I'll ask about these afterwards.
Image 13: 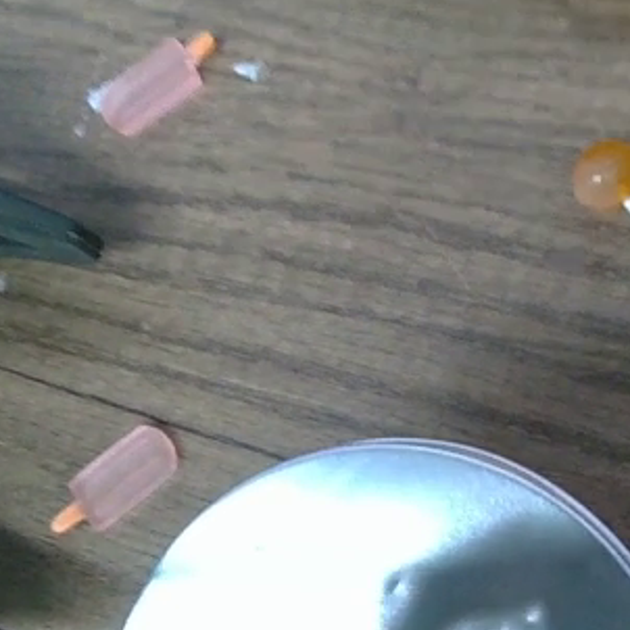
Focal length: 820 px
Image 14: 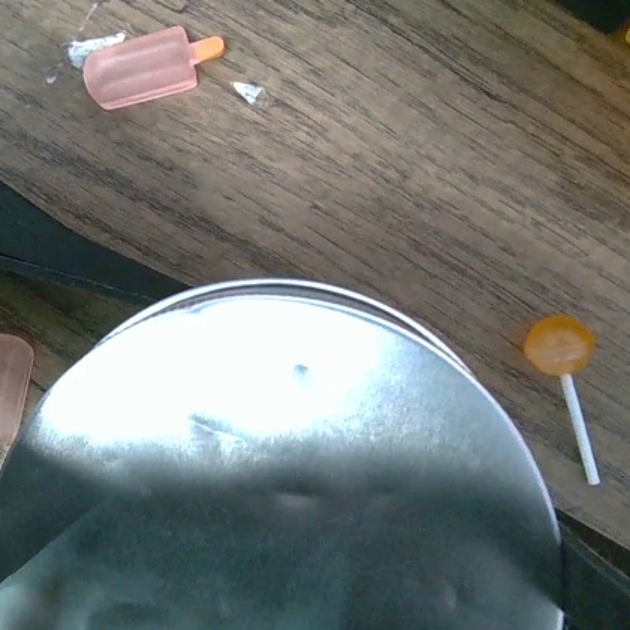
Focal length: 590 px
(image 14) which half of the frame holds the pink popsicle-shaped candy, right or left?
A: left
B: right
A
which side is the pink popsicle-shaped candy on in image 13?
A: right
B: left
B
